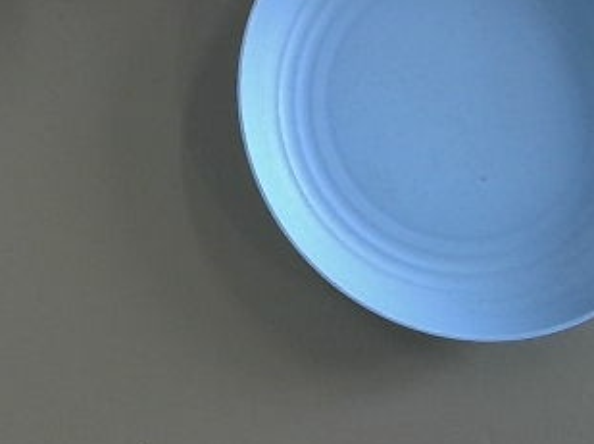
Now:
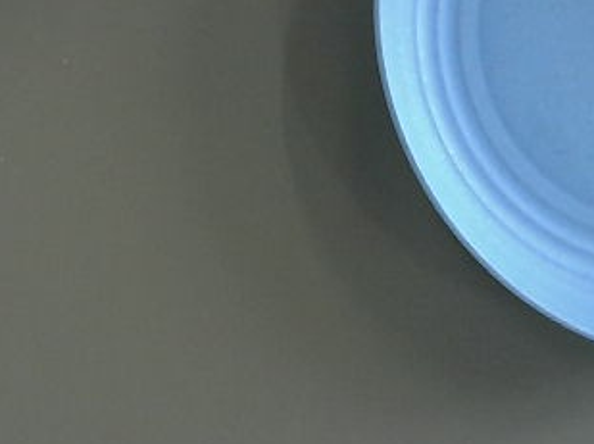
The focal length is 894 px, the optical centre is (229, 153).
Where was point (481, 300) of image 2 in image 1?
[334, 302]
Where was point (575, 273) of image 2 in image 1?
[400, 280]
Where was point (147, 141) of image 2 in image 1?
[83, 189]
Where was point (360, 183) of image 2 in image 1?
[241, 217]
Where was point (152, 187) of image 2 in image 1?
[87, 223]
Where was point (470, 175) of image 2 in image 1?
[318, 209]
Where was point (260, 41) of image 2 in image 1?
[166, 114]
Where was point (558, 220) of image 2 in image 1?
[388, 241]
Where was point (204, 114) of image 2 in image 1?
[125, 169]
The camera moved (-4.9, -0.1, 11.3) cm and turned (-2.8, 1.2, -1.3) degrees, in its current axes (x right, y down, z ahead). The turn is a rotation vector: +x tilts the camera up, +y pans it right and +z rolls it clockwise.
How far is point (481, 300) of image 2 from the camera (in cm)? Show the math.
Same point in image 1: (334, 302)
Lens distortion: small
With the camera's turn undone = (334, 302) rotated by (2.8, -1.2, 1.3) degrees = (312, 259)
Parallax in x = 312 - 481 = -169 px
Pixels from centre = 312 - 229 = 83 px
Depth = (focal length * move right - pixels from centre * move ahead) / parallax = (894 * (-4.9) - 83 * 11.3) / (-169) = (-4380.6 - 937.9) / (-169) = -5318.5 / (-169) = 31.5 cm
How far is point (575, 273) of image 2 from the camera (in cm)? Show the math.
Same point in image 1: (400, 280)
Lens distortion: small
With the camera's turn undone = (400, 280) rotated by (2.8, -1.2, 1.3) degrees = (377, 239)
Parallax in x = 377 - 575 = -198 px
Pixels from centre = 377 - 229 = 148 px
Depth = (focal length * move right - pixels from centre * move ahead) / parallax = (894 * (-4.9) - 148 * 11.3) / (-198) = (-4380.6 - 1672.4) / (-198) = -6053 / (-198) = 30.6 cm
